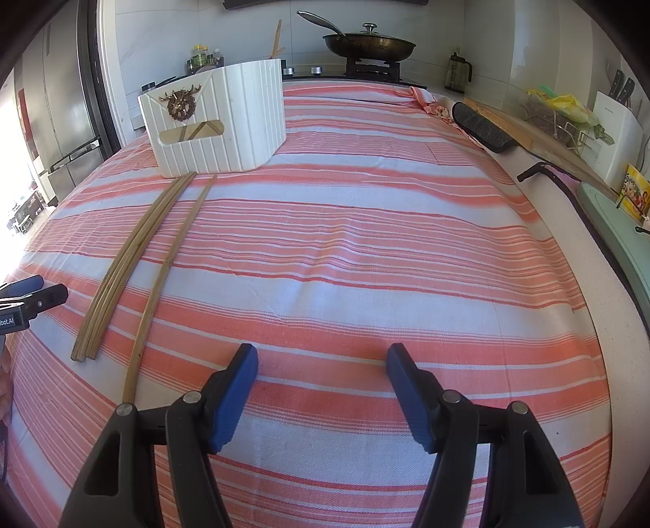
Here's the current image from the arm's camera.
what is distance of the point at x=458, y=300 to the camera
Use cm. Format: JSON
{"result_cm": 13.7}
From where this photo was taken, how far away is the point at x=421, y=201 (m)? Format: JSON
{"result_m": 0.201}
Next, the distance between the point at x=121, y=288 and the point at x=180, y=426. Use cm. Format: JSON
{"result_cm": 14.6}
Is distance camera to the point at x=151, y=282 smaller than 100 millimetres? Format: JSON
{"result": false}
